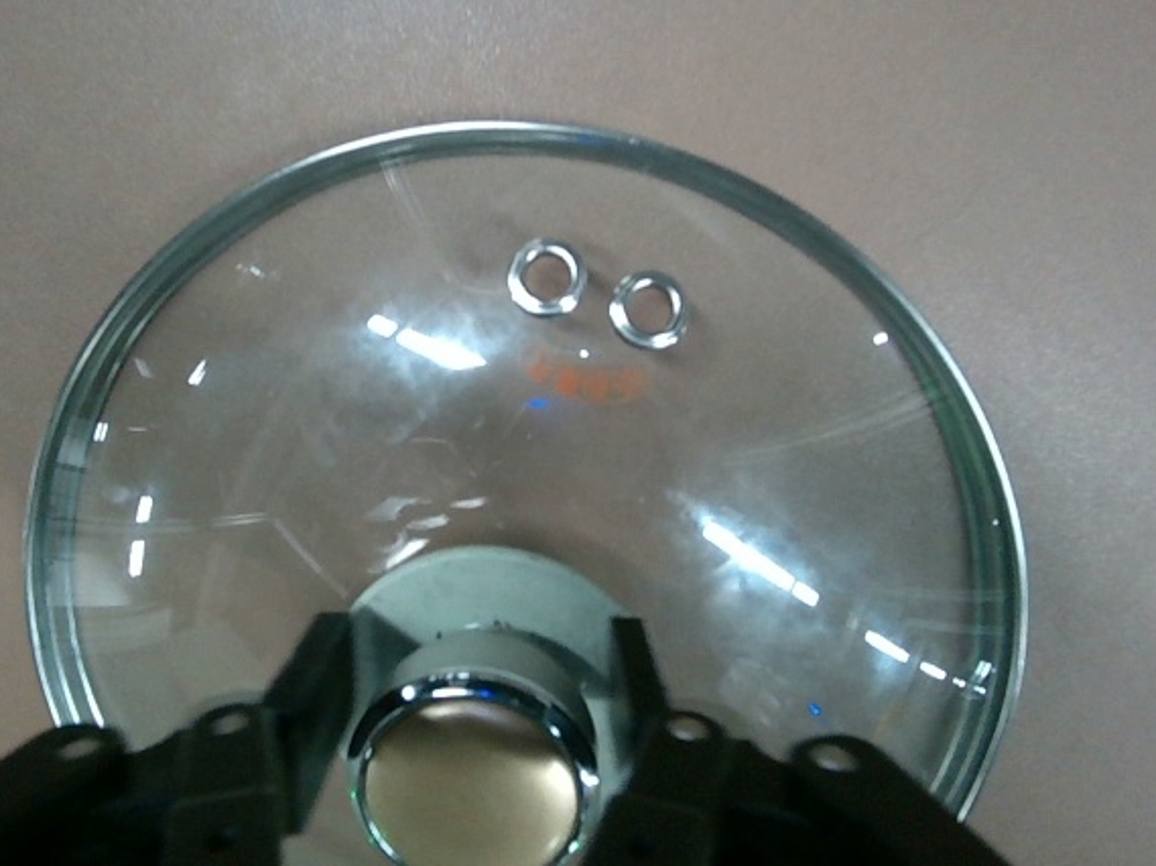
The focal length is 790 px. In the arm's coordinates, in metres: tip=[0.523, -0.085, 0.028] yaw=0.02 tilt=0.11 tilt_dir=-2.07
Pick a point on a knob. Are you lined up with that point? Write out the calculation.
Knob: pixel (472, 775)
Spot straight below the gripper: (479, 684)
Error right in the image ≈ 0.001 m
Error up in the image ≈ -0.002 m
Image right, in the arm's axes = (cos(yaw), sin(yaw)) = (cos(0.02), sin(0.02)) = (1.000, 0.020)
Image up, in the arm's axes = (-sin(yaw), cos(yaw)) = (-0.020, 1.000)
Move = error right * image right + error up * image up = 0.001 * (1.000, 0.020) + (-0.002) * (-0.020, 1.000) = (0.001, -0.002) m
New position = tip + move = (0.523, -0.085) + (0.001, -0.002) = (0.524, -0.087) m
Distance to move = sqrt(0.001^2 + (-0.002)^2) = 0.002 m
Lined up (within 0.02 m)? 0.002 < 0.02, so yes
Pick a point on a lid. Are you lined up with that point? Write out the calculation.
Lid: pixel (523, 480)
Spot straight below the gripper: (479, 684)
Error right in the image ≈ 0.008 m
Error up in the image ≈ 0.034 m
Image right, in the arm's axes = (cos(yaw), sin(yaw)) = (cos(0.02), sin(0.02)) = (1.000, 0.020)
Image up, in the arm's axes = (-sin(yaw), cos(yaw)) = (-0.020, 1.000)
Move = error right * image right + error up * image up = 0.008 * (1.000, 0.020) + 0.034 * (-0.020, 1.000) = (0.007, 0.034) m
New position = tip + move = (0.523, -0.085) + (0.007, 0.034) = (0.530, -0.051) m
Distance to move = sqrt(0.007^2 + 0.034^2) = 0.035 m
Lined up (within 0.02 m)? 0.035 >= 0.02, so no
